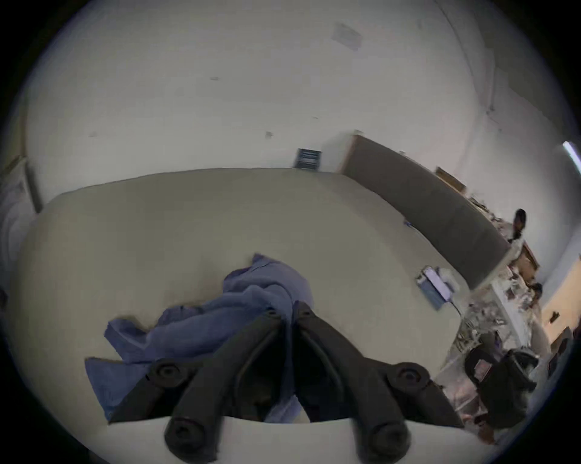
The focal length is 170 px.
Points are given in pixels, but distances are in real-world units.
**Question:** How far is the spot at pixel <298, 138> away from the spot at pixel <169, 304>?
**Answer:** 104.1 cm.

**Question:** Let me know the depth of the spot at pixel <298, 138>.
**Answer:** 95.7 cm.

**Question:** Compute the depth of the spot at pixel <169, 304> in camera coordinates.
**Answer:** 26.2 cm.

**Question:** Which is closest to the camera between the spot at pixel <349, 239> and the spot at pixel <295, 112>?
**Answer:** The spot at pixel <349, 239>.

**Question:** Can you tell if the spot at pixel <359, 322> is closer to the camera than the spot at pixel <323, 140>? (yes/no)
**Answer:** Yes.

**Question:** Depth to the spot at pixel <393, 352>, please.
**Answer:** 28.6 cm.

